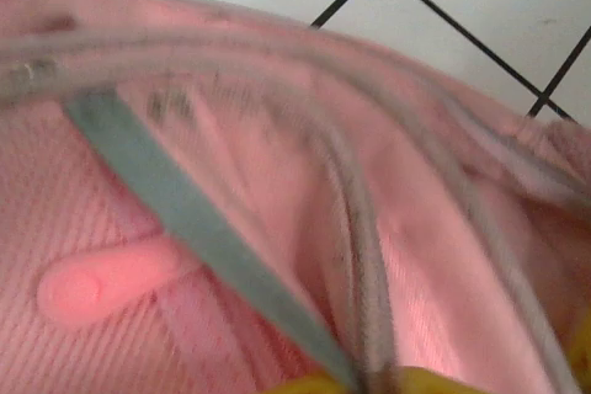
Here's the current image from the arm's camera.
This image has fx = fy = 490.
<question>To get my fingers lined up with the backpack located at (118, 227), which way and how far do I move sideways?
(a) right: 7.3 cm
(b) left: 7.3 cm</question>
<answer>(b)</answer>
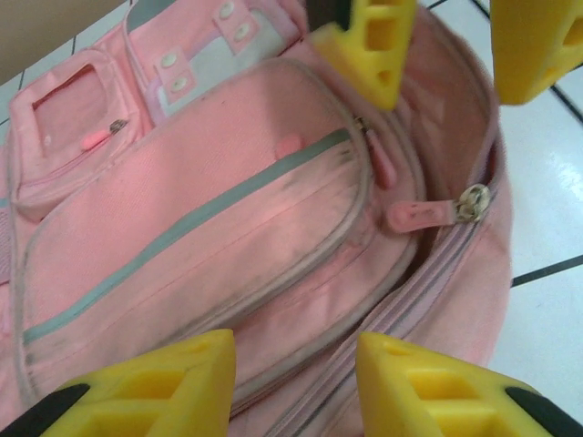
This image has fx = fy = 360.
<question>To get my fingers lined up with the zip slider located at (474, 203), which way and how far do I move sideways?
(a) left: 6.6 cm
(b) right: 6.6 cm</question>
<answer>(b)</answer>
